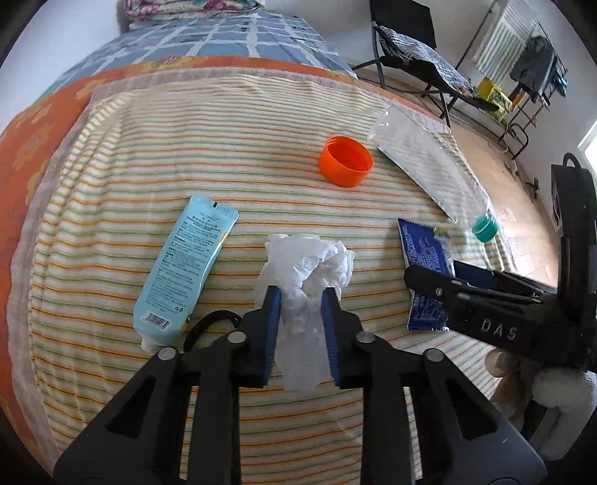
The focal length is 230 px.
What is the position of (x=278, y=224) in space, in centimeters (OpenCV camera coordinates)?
(-1.5, -0.8, 16.1)

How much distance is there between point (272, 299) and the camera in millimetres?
101

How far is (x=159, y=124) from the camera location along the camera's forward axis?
178 millimetres

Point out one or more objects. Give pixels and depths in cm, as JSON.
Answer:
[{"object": "blue wrapper", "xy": [424, 243], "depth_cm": 18.0}, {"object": "crumpled white tissue", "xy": [308, 269], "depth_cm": 12.0}]

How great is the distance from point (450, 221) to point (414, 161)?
0.088m

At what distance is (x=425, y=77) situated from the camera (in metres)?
0.672

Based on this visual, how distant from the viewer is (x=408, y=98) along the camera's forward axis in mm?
1273

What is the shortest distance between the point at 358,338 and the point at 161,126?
0.775 ft

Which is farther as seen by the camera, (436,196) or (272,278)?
(436,196)

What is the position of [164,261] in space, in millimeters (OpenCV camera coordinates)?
(-80, 15, 120)

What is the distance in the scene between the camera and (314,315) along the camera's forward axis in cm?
11.1

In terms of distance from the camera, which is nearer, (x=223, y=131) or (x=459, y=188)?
(x=223, y=131)

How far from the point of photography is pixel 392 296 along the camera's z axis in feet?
0.519

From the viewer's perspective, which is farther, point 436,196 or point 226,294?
point 436,196

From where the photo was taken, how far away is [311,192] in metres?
0.182

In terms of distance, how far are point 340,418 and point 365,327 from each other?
0.214 ft

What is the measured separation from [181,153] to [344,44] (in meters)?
1.699

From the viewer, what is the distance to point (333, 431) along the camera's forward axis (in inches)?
4.06
